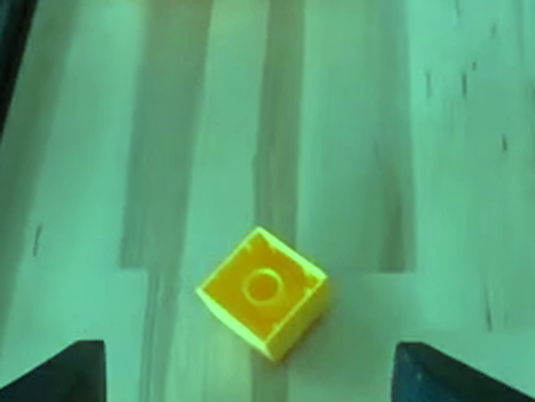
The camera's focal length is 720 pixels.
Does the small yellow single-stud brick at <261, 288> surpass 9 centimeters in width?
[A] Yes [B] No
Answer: [B] No
